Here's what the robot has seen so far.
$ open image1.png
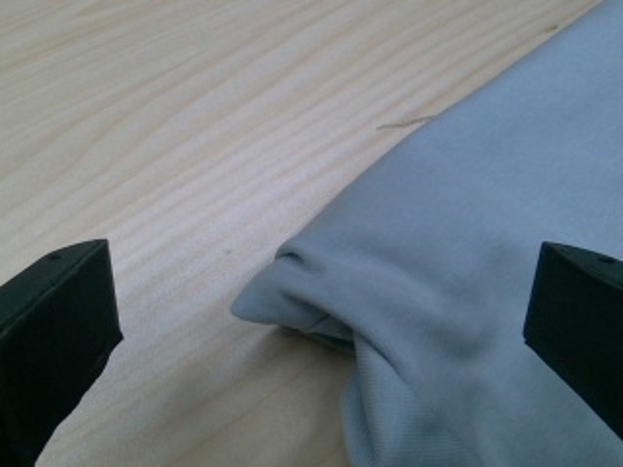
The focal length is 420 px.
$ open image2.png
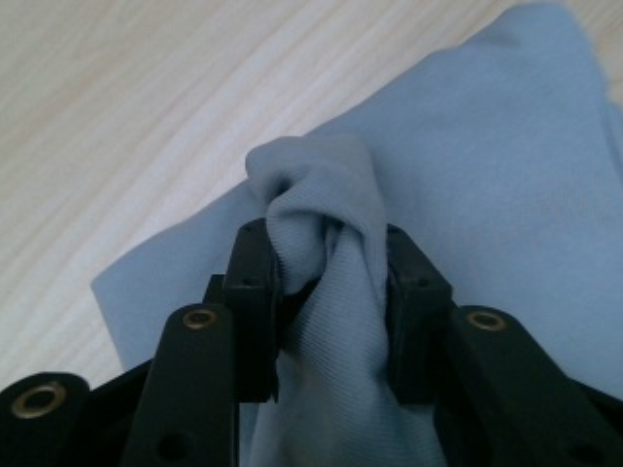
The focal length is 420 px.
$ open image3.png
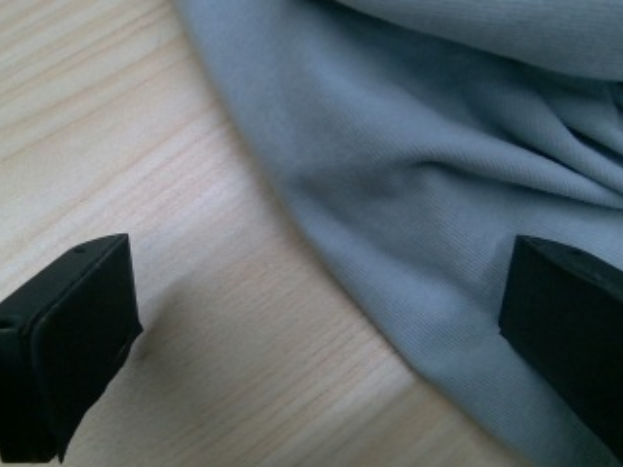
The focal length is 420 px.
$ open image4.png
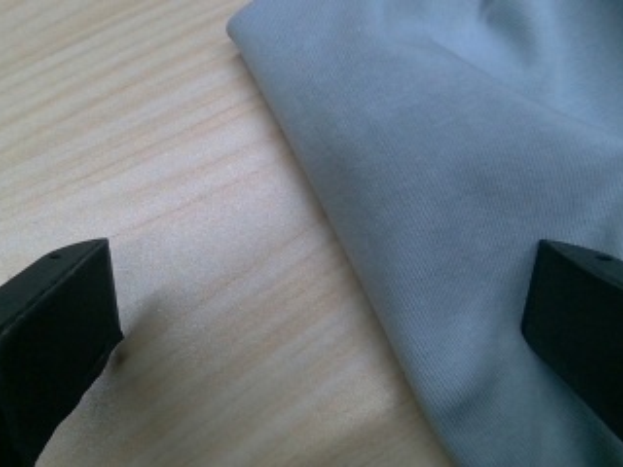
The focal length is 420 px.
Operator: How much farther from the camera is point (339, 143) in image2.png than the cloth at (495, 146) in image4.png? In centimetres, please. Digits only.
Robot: 2.7
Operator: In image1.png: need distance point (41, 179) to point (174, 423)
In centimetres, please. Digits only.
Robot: 9.6
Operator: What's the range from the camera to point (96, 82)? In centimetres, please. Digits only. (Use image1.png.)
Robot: 16.5
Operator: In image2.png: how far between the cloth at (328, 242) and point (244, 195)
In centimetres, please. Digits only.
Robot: 7.5
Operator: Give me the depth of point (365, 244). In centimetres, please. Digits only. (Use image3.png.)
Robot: 9.8
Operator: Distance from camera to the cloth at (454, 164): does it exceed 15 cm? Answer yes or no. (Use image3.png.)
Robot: No.
